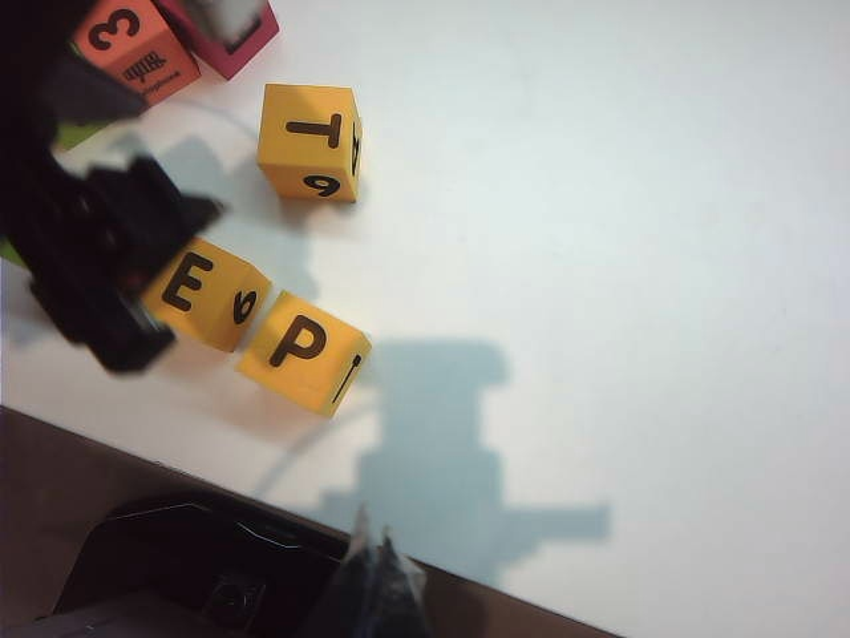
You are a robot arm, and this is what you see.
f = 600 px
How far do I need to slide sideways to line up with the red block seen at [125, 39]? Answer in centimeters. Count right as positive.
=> -18
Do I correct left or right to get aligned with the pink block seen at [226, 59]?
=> left
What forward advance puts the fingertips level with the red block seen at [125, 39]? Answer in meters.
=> 0.32
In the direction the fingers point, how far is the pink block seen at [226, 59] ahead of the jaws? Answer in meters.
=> 0.35
